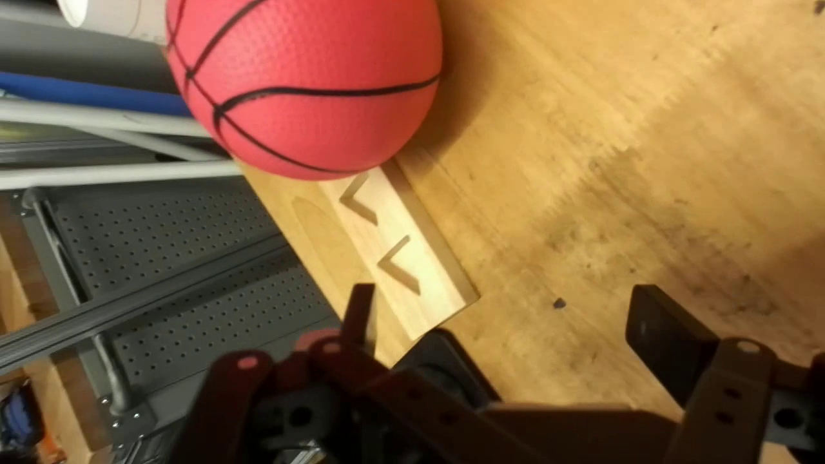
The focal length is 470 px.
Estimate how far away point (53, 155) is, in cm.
102.1
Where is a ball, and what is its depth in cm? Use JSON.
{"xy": [305, 75], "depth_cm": 16.8}
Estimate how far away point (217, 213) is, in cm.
104.0
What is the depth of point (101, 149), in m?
1.053
